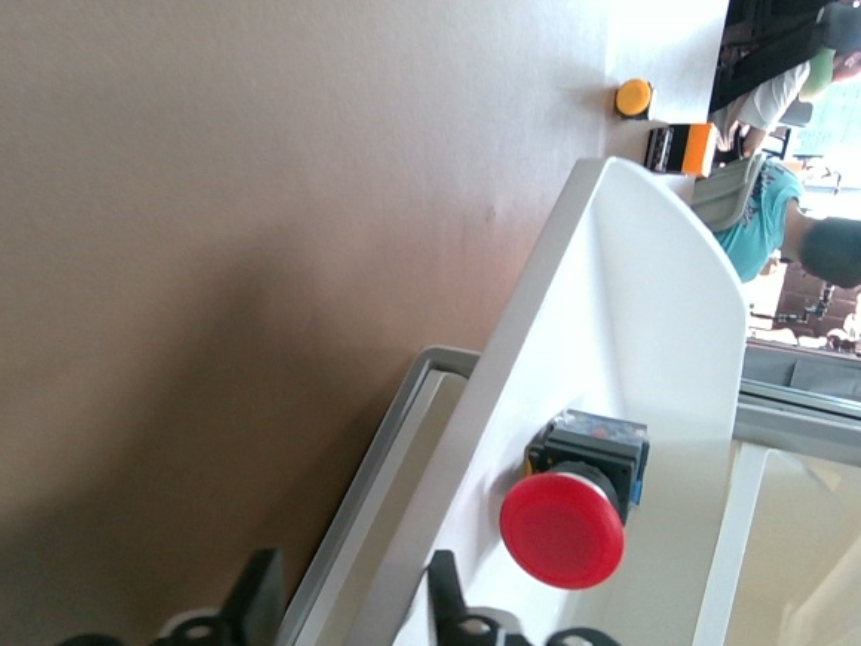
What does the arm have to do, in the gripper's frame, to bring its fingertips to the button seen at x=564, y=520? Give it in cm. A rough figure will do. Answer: right by 7 cm / up by 1 cm / forward by 3 cm
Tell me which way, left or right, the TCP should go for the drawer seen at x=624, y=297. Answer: right
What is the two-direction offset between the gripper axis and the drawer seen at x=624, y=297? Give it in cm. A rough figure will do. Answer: right by 13 cm / up by 8 cm
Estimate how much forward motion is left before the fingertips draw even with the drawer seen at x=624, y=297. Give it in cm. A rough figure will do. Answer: 13 cm
